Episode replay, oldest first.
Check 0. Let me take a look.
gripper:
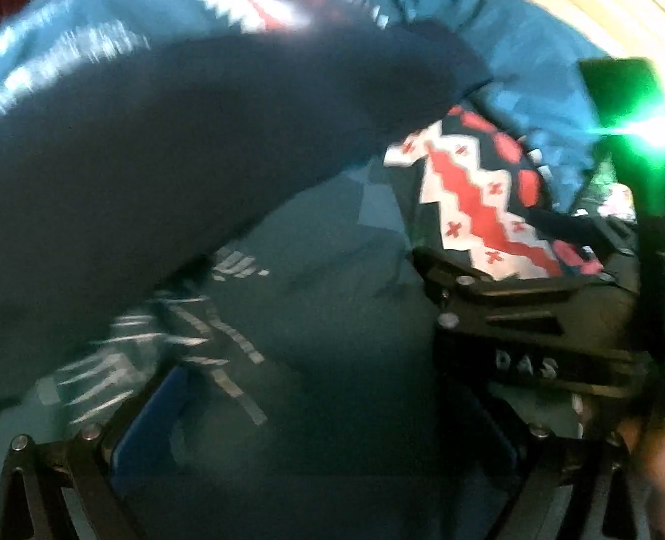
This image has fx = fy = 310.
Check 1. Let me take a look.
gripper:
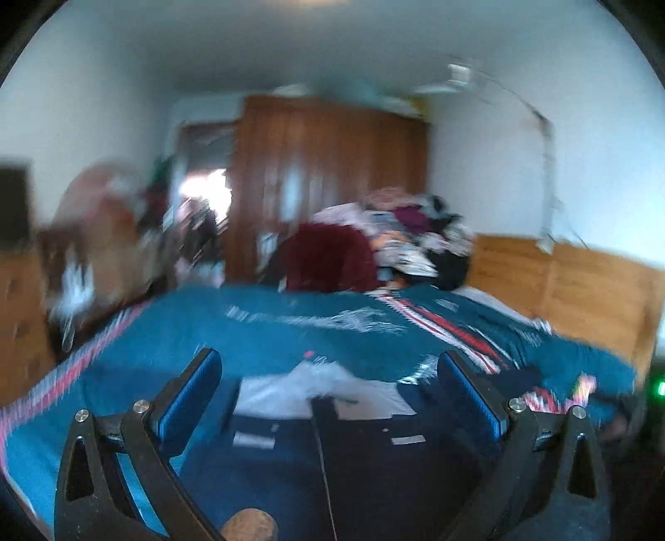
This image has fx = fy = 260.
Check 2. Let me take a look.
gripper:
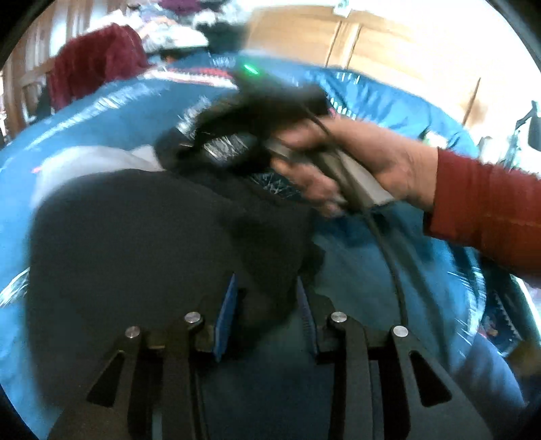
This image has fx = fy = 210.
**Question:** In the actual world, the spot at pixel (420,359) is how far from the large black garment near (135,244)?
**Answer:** roughly 197 millimetres

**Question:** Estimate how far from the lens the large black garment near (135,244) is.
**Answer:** roughly 149 millimetres

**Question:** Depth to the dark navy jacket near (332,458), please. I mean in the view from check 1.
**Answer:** roughly 441 millimetres

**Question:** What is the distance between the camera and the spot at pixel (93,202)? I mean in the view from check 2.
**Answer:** roughly 155 millimetres

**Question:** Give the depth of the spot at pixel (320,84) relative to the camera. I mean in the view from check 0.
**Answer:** roughly 194 millimetres

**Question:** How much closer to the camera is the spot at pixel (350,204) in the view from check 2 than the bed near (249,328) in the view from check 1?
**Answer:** 843 millimetres

